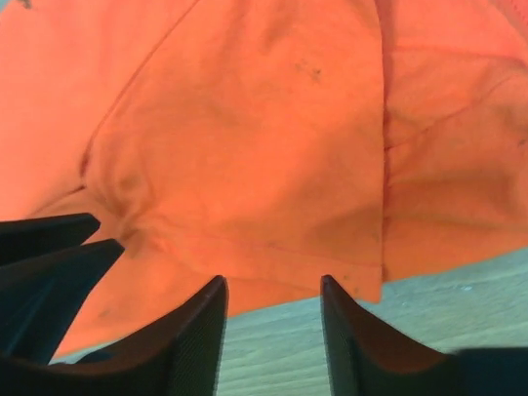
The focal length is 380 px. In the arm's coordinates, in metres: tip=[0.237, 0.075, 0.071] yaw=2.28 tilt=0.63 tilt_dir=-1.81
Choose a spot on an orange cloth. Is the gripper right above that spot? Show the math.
Orange cloth: pixel (212, 124)
Going straight down, the gripper lands at: (313, 239)
Offset right in the image: about -0.058 m
Offset up in the image: about 0.054 m
Image right, in the arm's axes = (cos(yaw), sin(yaw)) = (cos(2.28), sin(2.28)) = (-0.651, 0.759)
Image up, in the arm's axes = (-sin(yaw), cos(yaw)) = (-0.759, -0.651)
Move = offset right * image right + offset up * image up = -0.058 * (-0.651, 0.759) + 0.054 * (-0.759, -0.651) = (-0.003, -0.079) m
Target = tip + move = (0.237, 0.075) + (-0.003, -0.079) = (0.234, -0.004) m
Length of the move = sqrt((-0.003)^2 + (-0.079)^2) = 0.079 m
Lined up (within 0.02 m)? 0.079 >= 0.02, so no
